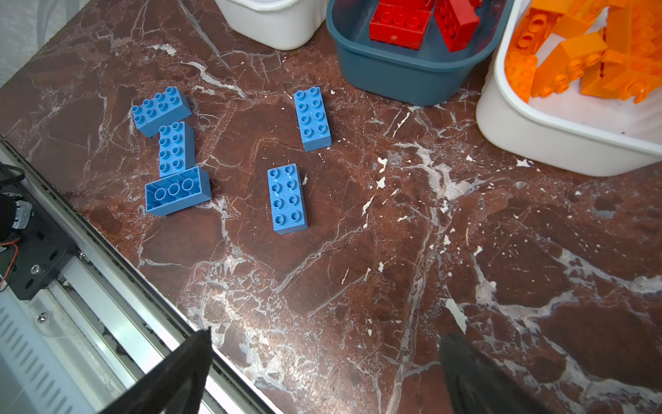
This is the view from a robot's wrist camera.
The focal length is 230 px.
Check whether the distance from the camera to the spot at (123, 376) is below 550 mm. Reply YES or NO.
YES.
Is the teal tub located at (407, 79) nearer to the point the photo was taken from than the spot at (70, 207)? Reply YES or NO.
YES.
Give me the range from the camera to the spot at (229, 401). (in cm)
21 cm.
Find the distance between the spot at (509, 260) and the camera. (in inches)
8 in.
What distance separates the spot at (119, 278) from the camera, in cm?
26 cm.
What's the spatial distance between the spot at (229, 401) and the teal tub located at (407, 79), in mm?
329 mm.
